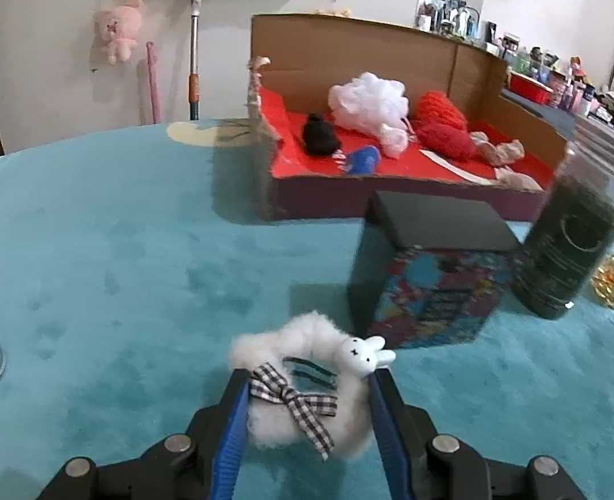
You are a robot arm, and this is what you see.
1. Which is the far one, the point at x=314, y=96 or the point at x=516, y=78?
the point at x=516, y=78
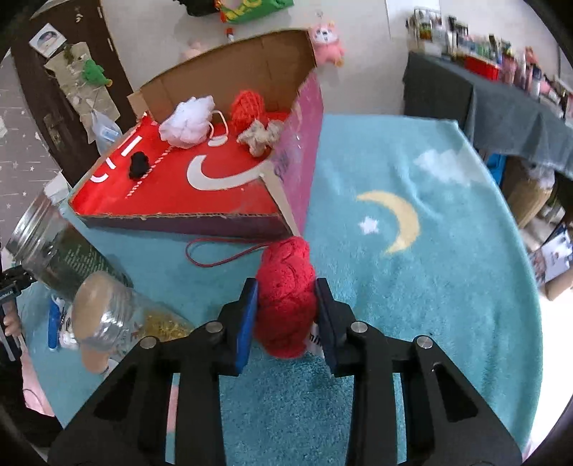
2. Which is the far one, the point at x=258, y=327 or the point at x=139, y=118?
the point at x=139, y=118
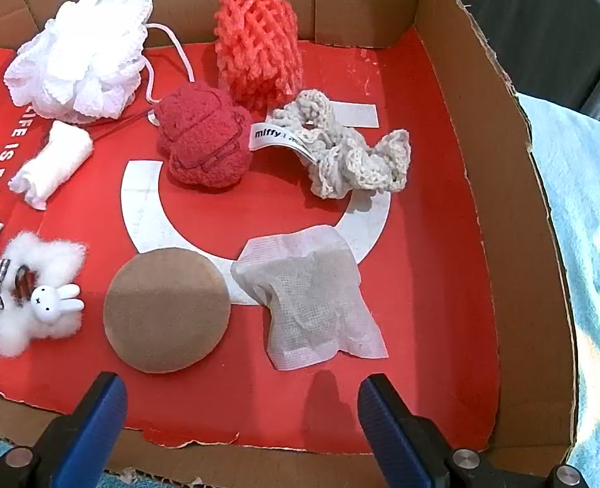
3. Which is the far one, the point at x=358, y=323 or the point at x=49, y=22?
the point at x=49, y=22
